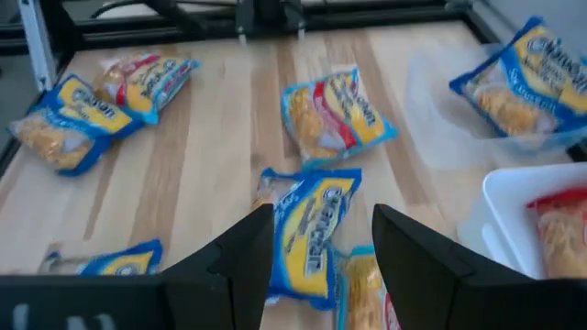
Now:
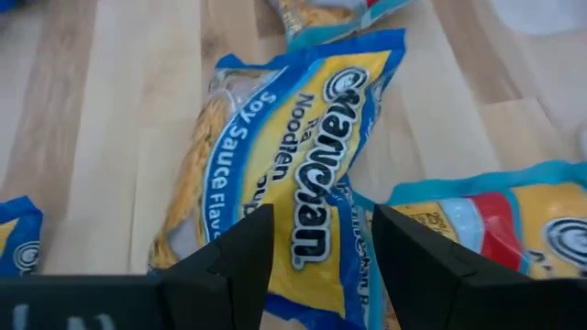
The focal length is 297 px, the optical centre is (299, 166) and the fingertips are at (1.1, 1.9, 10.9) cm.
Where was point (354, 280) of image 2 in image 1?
[332, 283]
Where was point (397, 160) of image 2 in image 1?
[358, 232]
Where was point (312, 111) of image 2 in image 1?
[316, 206]
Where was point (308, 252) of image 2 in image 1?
[313, 266]
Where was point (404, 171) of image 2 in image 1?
[362, 239]
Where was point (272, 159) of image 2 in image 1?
[297, 227]
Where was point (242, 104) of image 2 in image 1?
[281, 198]
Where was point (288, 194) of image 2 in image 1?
[305, 242]
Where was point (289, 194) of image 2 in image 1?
[305, 242]
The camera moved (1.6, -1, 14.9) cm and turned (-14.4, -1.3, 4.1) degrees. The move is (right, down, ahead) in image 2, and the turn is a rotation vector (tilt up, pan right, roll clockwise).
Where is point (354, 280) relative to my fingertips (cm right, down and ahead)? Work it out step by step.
Same point in image 1: (332, 283)
Lens distortion: small
Corrected for the turn = (332, 283) rotated by (14.4, 1.3, -4.1) degrees = (342, 201)
Parallax in y = 201 − 280 = -79 px
Pixels from centre = 201 − 166 = 35 px
Depth = (focal length × move down − pixels from centre × move ahead) / parallax = (297 × (-1) − 35 × 14.9) / (-79) = (-297 − 521.5) / (-79) = -818.5 / (-79) = 10.4 cm
Right of the camera = (x − centre x) × depth / focal length = (354 − 299) × 10.4 / 297 = 1.9 cm
Down from the camera = (y − centre y) × depth / focal length = (280 − 166) × 10.4 / 297 = 4.0 cm
Offset = (right, down, depth) − fingertips = (1.9, 4.0, 10.4) − (1.1, 1.9, 10.9) = (0.8, 2.1, -0.5) cm
Would closing now pinch that exact spot? no
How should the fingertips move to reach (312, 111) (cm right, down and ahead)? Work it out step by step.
Same point in image 1: (316, 206)
Lens distortion: small
Corrected for the turn = (316, 206) rotated by (14.4, 1.3, -4.1) degrees = (323, 129)
Parallax in y = 129 − 111 = 18 px
Pixels from centre = 129 − 166 = -37 px
Depth = (focal length × move down − pixels from centre × move ahead) / parallax = (297 × (-1) − (-37) × 14.9) / 18 = (-297 − (-551.3)) / 18 = 254.3 / 18 = 14.1 cm
Right of the camera = (x − centre x) × depth / focal length = (312 − 299) × 14.1 / 297 = 0.6 cm
Down from the camera = (y − centre y) × depth / focal length = (111 − 166) × 14.1 / 297 = -2.6 cm
Offset = (right, down, depth) − fingertips = (0.6, -2.6, 14.1) − (1.1, 1.9, 10.9) = (-0.5, -4.5, 3.2) cm
Would closing now pinch that exact spot? no
